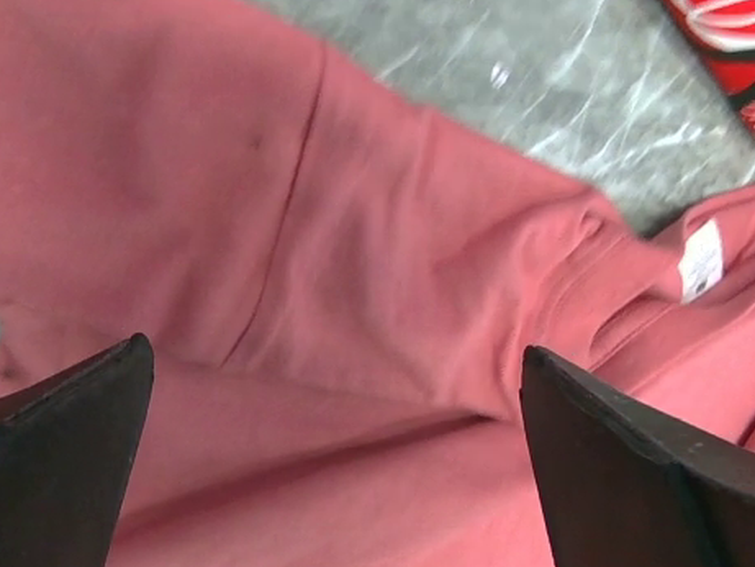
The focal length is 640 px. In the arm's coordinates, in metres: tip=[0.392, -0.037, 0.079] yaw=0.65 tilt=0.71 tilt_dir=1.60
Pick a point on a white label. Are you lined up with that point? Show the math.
White label: at (701, 259)
Going straight down, the gripper lands at: (250, 277)
Gap right in the image: about 0.197 m
Gap up in the image: about -0.014 m, after correcting for the viewing angle (in raw pixels, the point is above the landing spot)
Image right, in the arm's axes = (cos(yaw), sin(yaw)) = (cos(0.65), sin(0.65)) = (0.796, 0.605)
Image up, in the arm's axes = (-sin(yaw), cos(yaw)) = (-0.605, 0.796)
Move = gap right * image right + gap up * image up = 0.197 * (0.796, 0.605) + (-0.014) * (-0.605, 0.796) = (0.165, 0.108) m
Target = tip + move = (0.392, -0.037) + (0.165, 0.108) = (0.557, 0.071) m
Distance to move = sqrt(0.165^2 + 0.108^2) = 0.197 m
Lined up (within 0.02 m)? 0.197 >= 0.02, so no
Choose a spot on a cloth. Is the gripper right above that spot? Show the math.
Cloth: at (79, 130)
Going straight down, the gripper lands at: (250, 277)
Gap right in the image: about -0.046 m
Gap up in the image: about 0.048 m
Image right, in the arm's axes = (cos(yaw), sin(yaw)) = (cos(0.65), sin(0.65)) = (0.796, 0.605)
Image up, in the arm's axes = (-sin(yaw), cos(yaw)) = (-0.605, 0.796)
Move = gap right * image right + gap up * image up = -0.046 * (0.796, 0.605) + 0.048 * (-0.605, 0.796) = (-0.066, 0.010) m
Target = tip + move = (0.392, -0.037) + (-0.066, 0.010) = (0.326, -0.027) m
Distance to move = sqrt((-0.066)^2 + 0.010^2) = 0.067 m
Lined up (within 0.02 m)? 0.067 >= 0.02, so no
